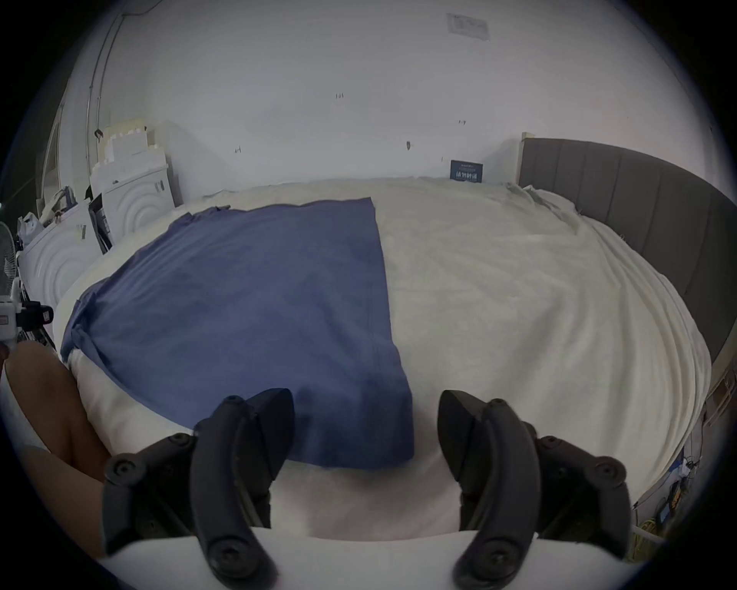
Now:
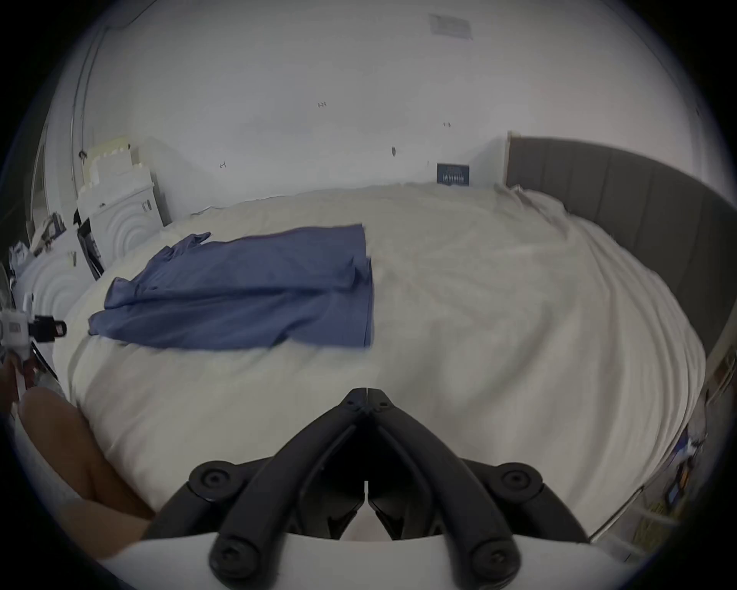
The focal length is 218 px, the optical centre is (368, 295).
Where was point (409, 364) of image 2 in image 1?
[416, 327]
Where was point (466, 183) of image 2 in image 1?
[479, 180]
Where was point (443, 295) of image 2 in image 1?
[453, 269]
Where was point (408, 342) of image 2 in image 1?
[416, 307]
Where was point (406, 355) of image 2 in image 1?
[414, 318]
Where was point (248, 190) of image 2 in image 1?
[261, 176]
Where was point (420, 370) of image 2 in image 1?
[428, 333]
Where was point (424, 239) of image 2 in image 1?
[435, 221]
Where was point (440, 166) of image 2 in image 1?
[454, 163]
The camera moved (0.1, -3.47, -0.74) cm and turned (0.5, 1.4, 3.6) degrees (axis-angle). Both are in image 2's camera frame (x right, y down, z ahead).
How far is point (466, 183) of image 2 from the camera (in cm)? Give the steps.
Same point in image 1: (479, 180)
Lens distortion: too large to triangulate
Depth ≈ 98.6 cm
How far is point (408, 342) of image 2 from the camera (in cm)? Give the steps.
Same point in image 1: (416, 307)
Lens distortion: small
Corrected for the turn = (416, 307) rotated by (-0.5, -1.4, -3.6) degrees = (411, 306)
Disparity in y = 306 - 342 = -36 px
Pixels from centre = 306 - 295 = 11 px
Depth = (focal length · move down - pixels from centre · move ahead) / disparity = (218 · (-3.47) - 11 · (-0.74)) / (-36) = (-756.46 - (-8.14)) / (-36) = -748.32 / (-36) = 20.8 cm
